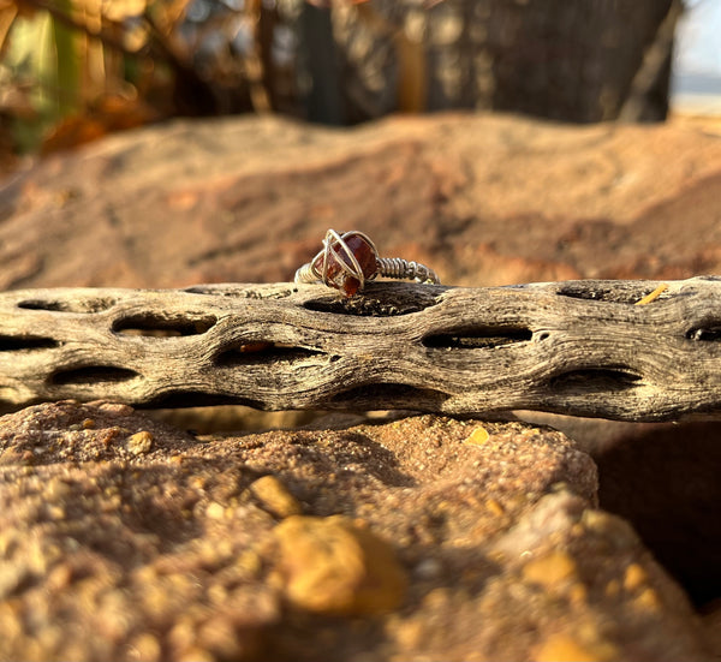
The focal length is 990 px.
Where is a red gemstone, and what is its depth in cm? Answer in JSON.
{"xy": [347, 268], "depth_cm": 14.6}
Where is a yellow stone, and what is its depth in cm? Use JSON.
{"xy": [338, 567], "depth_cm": 10.9}
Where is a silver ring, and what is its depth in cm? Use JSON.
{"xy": [357, 264], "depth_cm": 14.7}
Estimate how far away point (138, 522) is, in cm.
11.9
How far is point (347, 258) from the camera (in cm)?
14.7
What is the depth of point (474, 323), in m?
0.15
